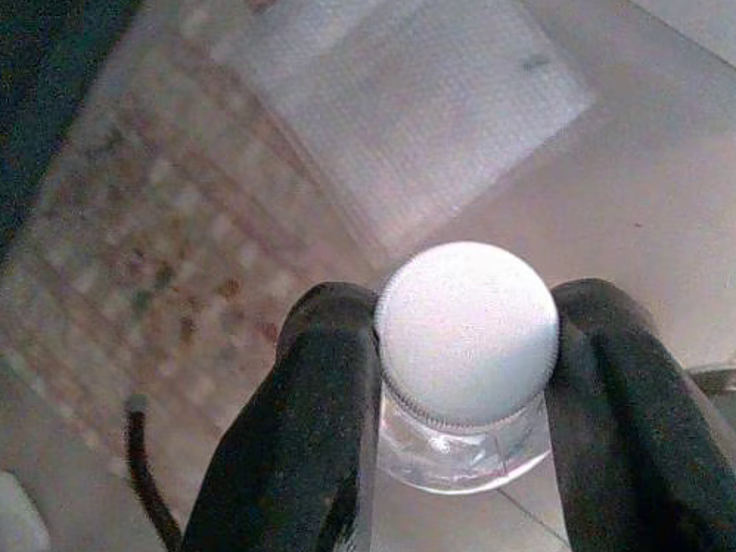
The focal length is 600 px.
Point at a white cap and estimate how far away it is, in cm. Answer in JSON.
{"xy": [469, 332], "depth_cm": 8.7}
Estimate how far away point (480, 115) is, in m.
0.624
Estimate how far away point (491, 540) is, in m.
0.678
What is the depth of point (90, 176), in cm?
75.7
